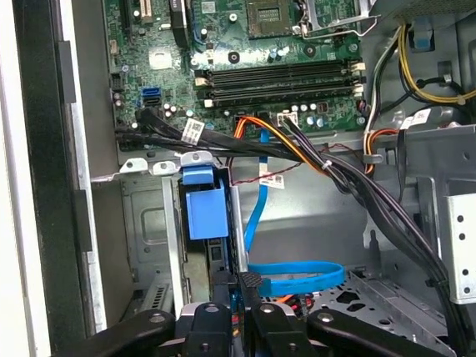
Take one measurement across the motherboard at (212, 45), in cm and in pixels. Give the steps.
Real size: about 24.2 cm
Opposite edges: (108, 45), (358, 45)
Size in pixels = 358 - 108 = 250 px
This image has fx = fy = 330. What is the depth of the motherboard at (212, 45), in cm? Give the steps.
Depth = focal length * real size / size in pixels = 330 * 24.2 / 250 = 31.9 cm
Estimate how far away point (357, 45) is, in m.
0.323
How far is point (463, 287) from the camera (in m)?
0.181
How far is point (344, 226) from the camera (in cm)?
34.1
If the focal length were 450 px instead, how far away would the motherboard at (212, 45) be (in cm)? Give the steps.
Depth = focal length * real size / size in pixels = 450 * 24.2 / 250 = 43.6 cm
